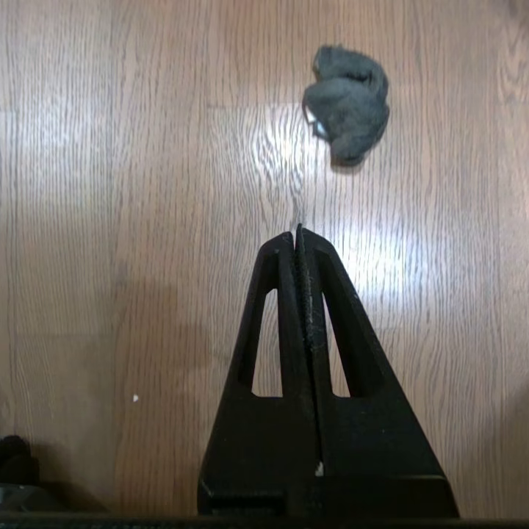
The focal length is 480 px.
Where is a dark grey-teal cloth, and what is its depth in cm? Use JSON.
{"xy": [345, 100], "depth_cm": 57.3}
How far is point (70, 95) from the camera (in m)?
0.634
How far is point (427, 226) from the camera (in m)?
0.618
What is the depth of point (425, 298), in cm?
61.3
